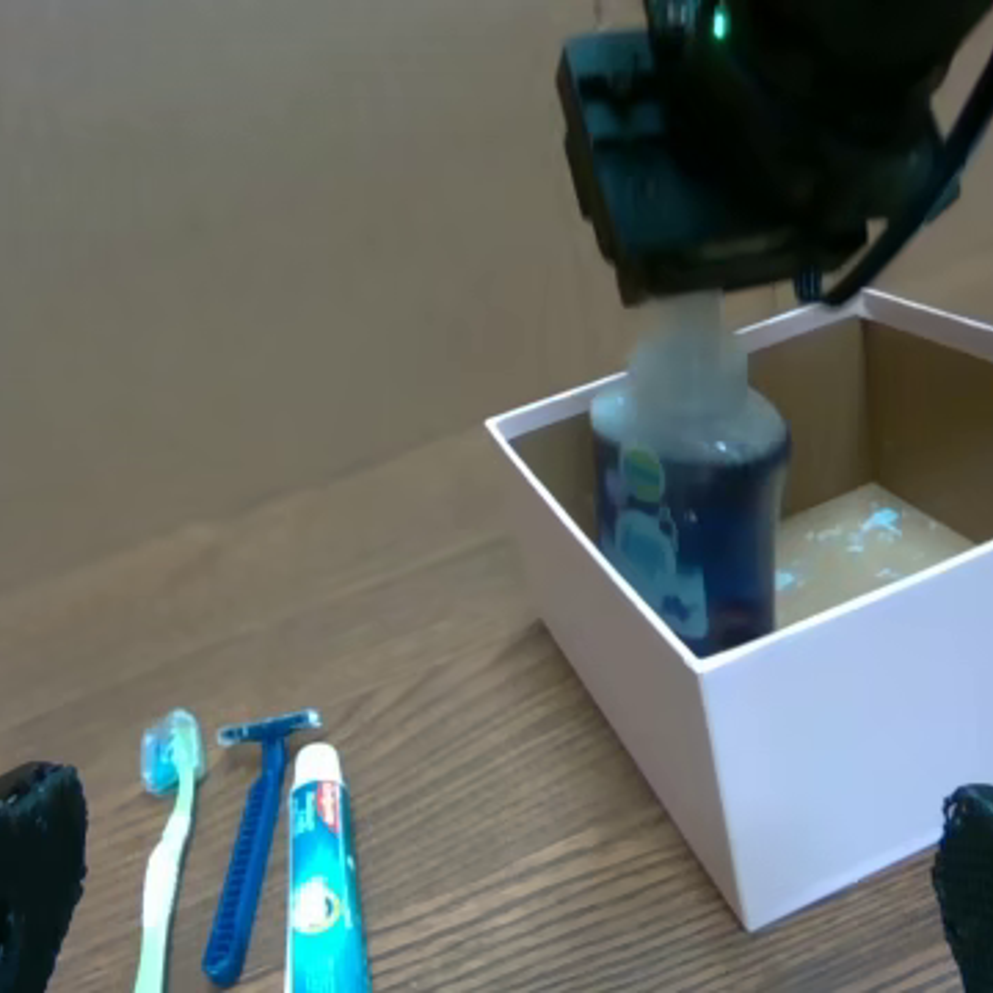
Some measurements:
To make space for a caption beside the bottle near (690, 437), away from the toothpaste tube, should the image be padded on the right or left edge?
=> right
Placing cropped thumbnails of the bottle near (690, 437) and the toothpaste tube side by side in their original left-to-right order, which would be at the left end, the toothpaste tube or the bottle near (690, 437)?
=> the toothpaste tube
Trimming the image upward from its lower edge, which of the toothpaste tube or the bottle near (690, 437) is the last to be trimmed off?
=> the bottle
